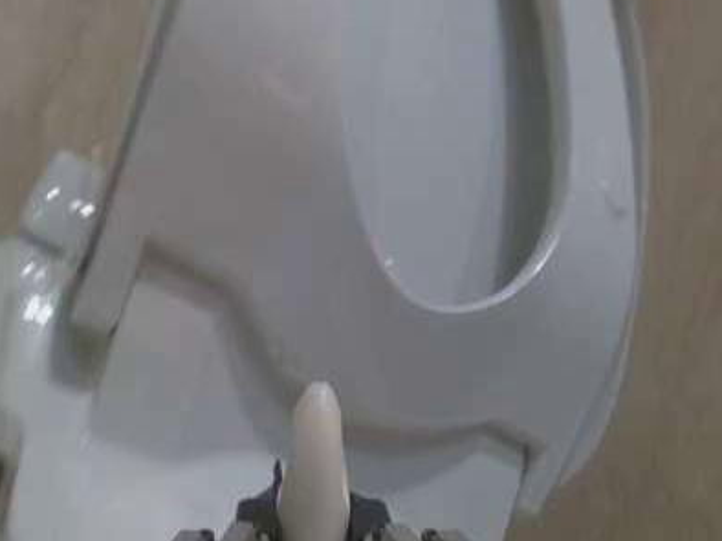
<question>Of pixel x=79, y=129 and pixel x=352, y=512, which one is farther from the camera? Format: JSON</question>
<answer>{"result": "pixel x=79, y=129"}</answer>
<question>is pixel x=178, y=11 nearer to camera compared to pixel x=484, y=307
Format: JSON</question>
<answer>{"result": true}</answer>
<question>Determine whether pixel x=517, y=298 is positioned farther from the camera than pixel x=283, y=171. Format: JSON</question>
<answer>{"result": true}</answer>
<question>Work out how far pixel x=184, y=169 is from the camera's viewpoint. In millimetres, please. Format: JSON</question>
<answer>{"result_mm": 298}</answer>
<question>What is the distance between pixel x=178, y=11 and pixel x=283, y=171, measured point to point in millimetres? Format: JSON</question>
<answer>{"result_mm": 79}</answer>
